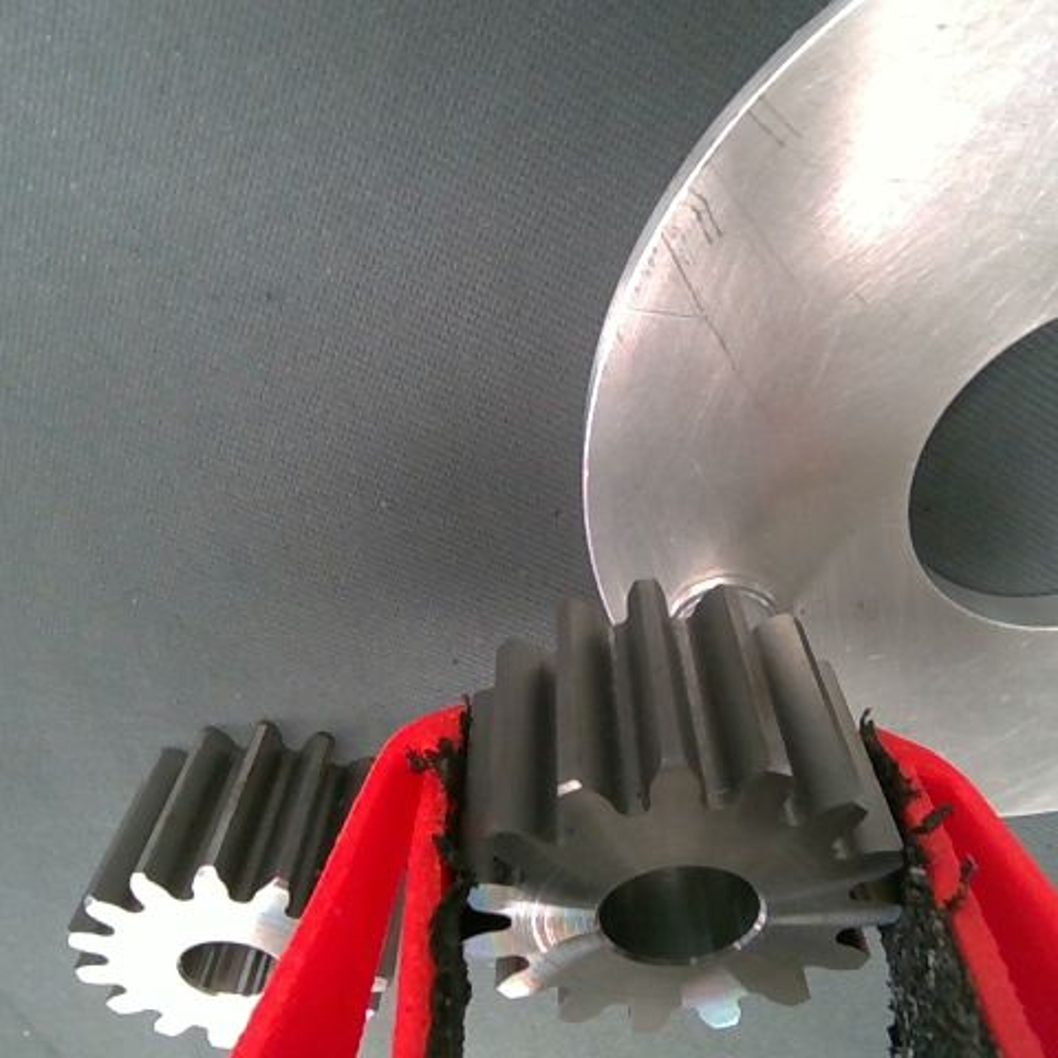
On which side should I place a label so it sits over the round plate seen at (909, 197), right or left?
[A] right [B] left
A
If the larger gear seen at (684, 843) slid into the smaller gear seen at (184, 924), which way would the smaller gear seen at (184, 924) get knocked from the camera's view, left or right?
[A] right [B] left
B
In Hebrew reading order, which of the smaller gear seen at (184, 924) or the larger gear seen at (684, 843) would be read first?
[A] the smaller gear [B] the larger gear
B
To stretch a string straight from the camera to one object, which needs the longer string, the larger gear seen at (684, 843) or the smaller gear seen at (184, 924)?
[A] the smaller gear [B] the larger gear
A
